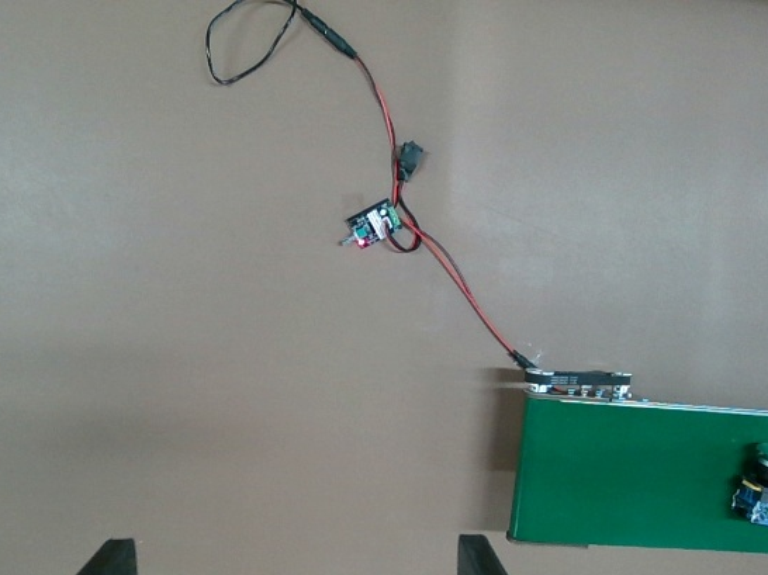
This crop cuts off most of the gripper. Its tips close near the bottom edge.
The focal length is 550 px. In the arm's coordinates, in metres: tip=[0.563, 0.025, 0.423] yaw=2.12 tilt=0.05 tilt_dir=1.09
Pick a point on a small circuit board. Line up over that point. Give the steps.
Small circuit board: pixel (373, 224)
Where the gripper would land: (315, 348)
Error right in the image ≈ 0.064 m
Error up in the image ≈ 0.131 m
Image right, in the arm's axes = (cos(yaw), sin(yaw)) = (cos(2.12), sin(2.12)) = (-0.522, 0.853)
Image up, in the arm's axes = (-sin(yaw), cos(yaw)) = (-0.853, -0.522)
Move = error right · image right + error up · image up = 0.064 · (-0.522, 0.853) + 0.131 · (-0.853, -0.522) = (-0.145, -0.014) m
Goal = tip + move = (0.563, 0.025) + (-0.145, -0.014) = (0.418, 0.011) m
Distance to move = √((-0.145)² + (-0.014)²) = 0.146 m
Lined up already (within 0.02 m)? 0.146 ≥ 0.02, so no
